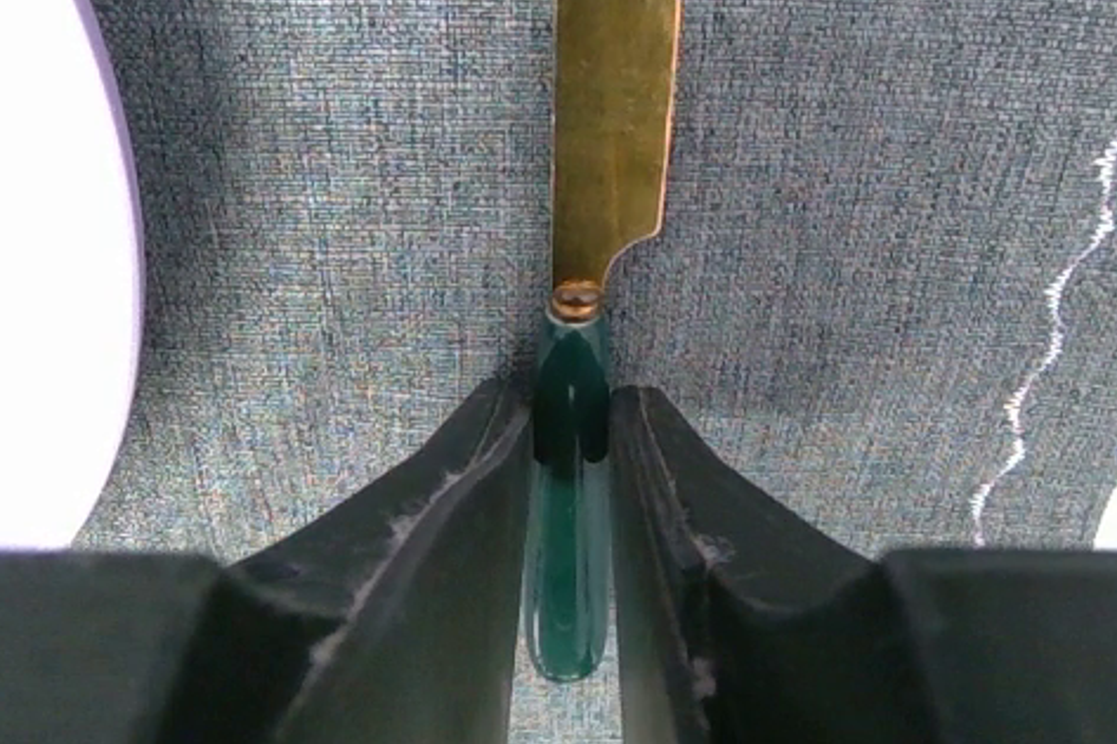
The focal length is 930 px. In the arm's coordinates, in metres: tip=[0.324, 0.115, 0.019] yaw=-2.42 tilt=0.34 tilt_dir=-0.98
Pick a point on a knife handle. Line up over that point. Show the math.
Knife handle: pixel (567, 579)
Going straight down, the gripper lands at: (568, 404)
Gap right in the picture ≈ -0.001 m
Gap up in the picture ≈ -0.028 m
Picture right, in the arm's axes = (cos(yaw), sin(yaw)) = (cos(-2.42), sin(-2.42)) = (-0.751, -0.661)
Picture up, in the arm's axes = (-sin(yaw), cos(yaw)) = (0.661, -0.751)
Move = gap right × picture right + gap up × picture up = -0.001 × (-0.751, -0.661) + (-0.028) × (0.661, -0.751) = (-0.018, 0.022) m
Goal = tip + move = (0.324, 0.115) + (-0.018, 0.022) = (0.306, 0.137) m
Length of the move = √((-0.018)² + 0.022²) = 0.028 m
Lined up to begin with (within 0.02 m)? 0.028 ≥ 0.02, so no
